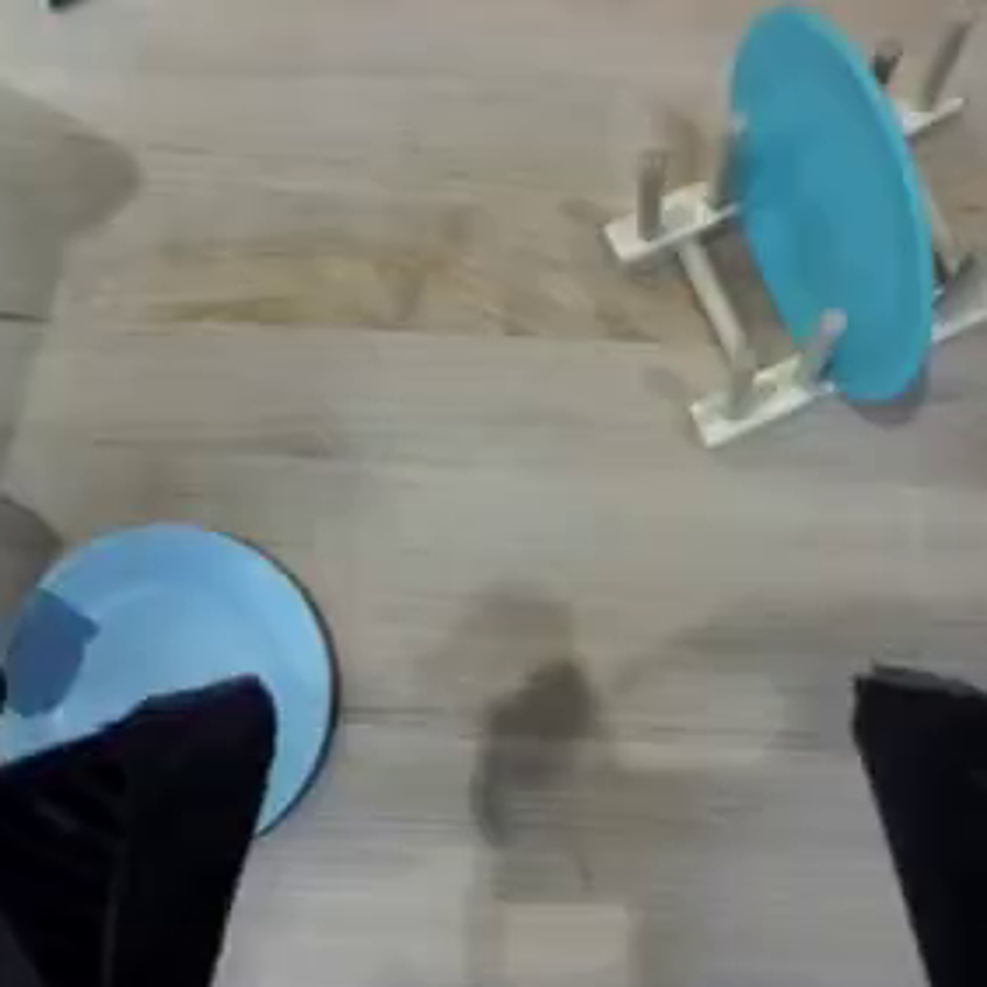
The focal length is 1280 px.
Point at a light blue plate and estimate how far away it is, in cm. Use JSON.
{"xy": [197, 656], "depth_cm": 43.5}
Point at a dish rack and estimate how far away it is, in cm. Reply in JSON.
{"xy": [722, 295], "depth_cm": 43.1}
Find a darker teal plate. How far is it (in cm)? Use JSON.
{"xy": [827, 190], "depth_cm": 36.4}
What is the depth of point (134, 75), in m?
0.456
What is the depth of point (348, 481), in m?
0.442
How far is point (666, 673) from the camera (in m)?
0.431
